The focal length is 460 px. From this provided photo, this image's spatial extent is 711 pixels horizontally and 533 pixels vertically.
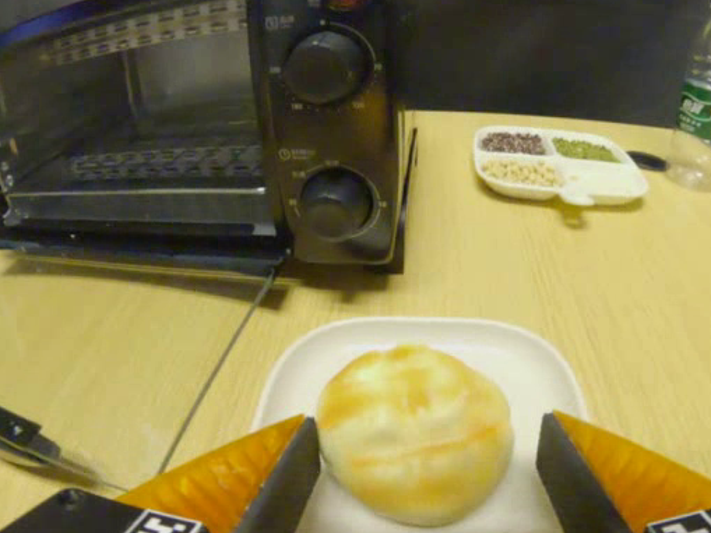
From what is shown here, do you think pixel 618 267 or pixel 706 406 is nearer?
pixel 706 406

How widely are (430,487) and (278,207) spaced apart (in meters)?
0.18

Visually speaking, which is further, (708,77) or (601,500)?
(708,77)

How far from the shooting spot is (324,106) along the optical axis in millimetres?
195

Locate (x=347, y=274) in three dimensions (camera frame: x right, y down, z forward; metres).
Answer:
(-0.005, 0.006, 0.283)

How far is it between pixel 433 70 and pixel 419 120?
128 mm

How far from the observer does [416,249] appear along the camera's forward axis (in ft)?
0.99

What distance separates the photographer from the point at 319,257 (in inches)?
10.21

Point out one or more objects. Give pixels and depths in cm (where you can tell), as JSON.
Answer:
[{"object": "open oven", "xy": [182, 113]}, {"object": "bun", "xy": [414, 431], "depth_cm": 13.3}]

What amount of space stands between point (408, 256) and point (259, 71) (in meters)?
0.17

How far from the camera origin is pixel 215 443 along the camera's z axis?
0.18 meters

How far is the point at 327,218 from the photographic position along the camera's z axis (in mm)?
227

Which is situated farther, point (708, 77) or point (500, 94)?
point (500, 94)

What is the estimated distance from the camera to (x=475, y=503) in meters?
0.13

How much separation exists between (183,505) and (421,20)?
0.65m

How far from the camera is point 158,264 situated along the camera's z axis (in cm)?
26.5

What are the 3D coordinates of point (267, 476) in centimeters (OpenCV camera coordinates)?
(-2.7, 6.7, 11.1)

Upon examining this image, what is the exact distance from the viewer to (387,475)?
12.9 cm
